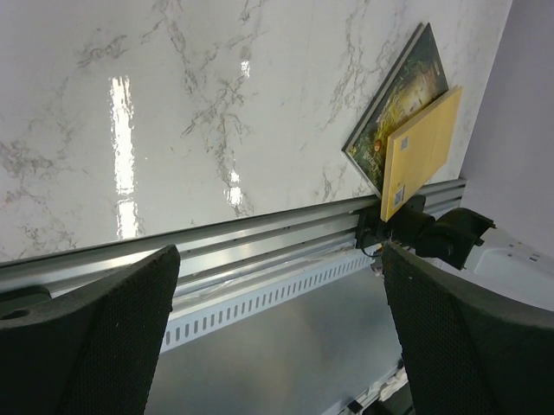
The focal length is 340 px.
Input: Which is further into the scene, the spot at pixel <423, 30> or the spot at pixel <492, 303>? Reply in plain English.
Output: That's the spot at pixel <423, 30>.
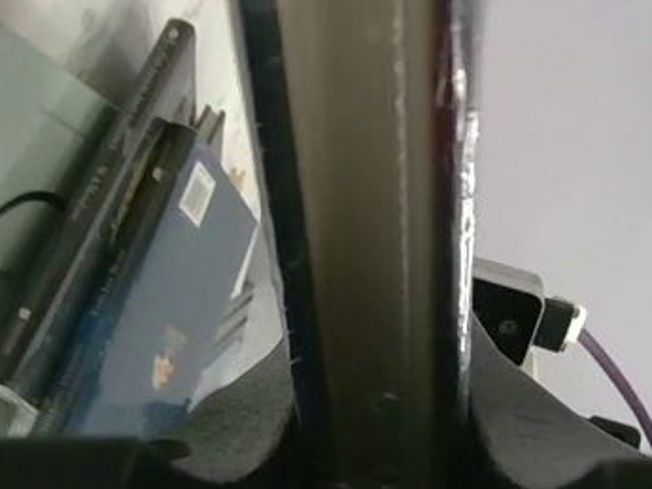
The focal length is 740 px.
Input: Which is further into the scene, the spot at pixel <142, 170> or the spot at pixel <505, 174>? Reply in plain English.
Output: That's the spot at pixel <505, 174>.
